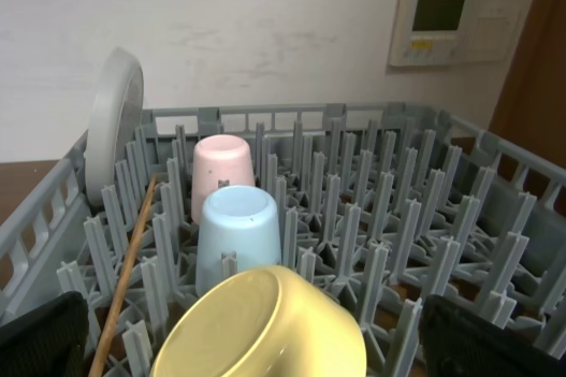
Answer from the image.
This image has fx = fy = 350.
[request] Find the depth of the small light-blue cup located at (x=237, y=233). (in cm) Roughly is fine. Tell me briefly.
[reply] Somewhere near 25 centimeters.
[request] Am I, at my fingertips, closer than 20 centimeters to the small pink cup located at (x=222, y=168)? Write 1 for yes and 0 for no.
[reply] 0
[request] What's the approach-axis offset to the round pale grey-white plate located at (x=113, y=110) from the fingertips (cm)? Roughly is fine. Tell me briefly.
[reply] Roughly 27 centimeters.
[request] what's the forward distance to the thin wooden chopsticks located at (x=126, y=272) from the fingertips along the tool axis
(in cm) Roughly is fine. Tell me briefly.
[reply] Close to 18 centimeters.
[request] You're trying to reach the small light-blue cup located at (x=237, y=233). Move left or right? Tell me briefly.
[reply] Left!
